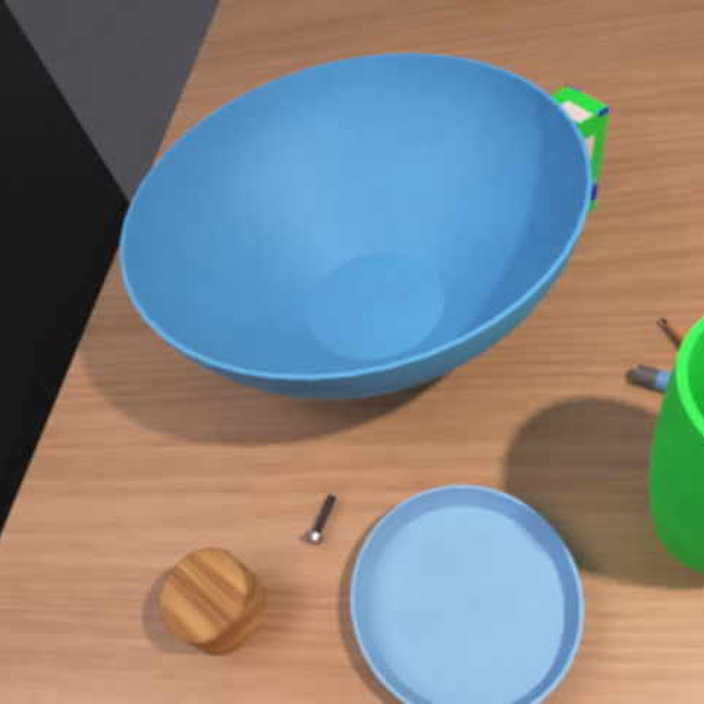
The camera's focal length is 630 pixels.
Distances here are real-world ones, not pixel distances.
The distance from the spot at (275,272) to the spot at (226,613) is 212mm.
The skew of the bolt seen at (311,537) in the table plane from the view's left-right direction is 67°.
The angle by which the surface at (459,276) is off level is 37°.
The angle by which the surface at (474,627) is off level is 0°.
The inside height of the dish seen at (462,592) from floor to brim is 12mm.
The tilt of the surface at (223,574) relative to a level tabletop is 0°.
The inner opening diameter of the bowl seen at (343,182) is 235mm.
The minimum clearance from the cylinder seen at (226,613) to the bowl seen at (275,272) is 75mm.
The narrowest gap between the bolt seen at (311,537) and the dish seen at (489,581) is 25mm.
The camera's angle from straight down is 38°.
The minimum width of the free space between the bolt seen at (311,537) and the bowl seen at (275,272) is 52mm.
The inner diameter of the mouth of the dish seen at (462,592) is 96mm.
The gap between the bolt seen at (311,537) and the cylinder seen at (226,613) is 28mm.
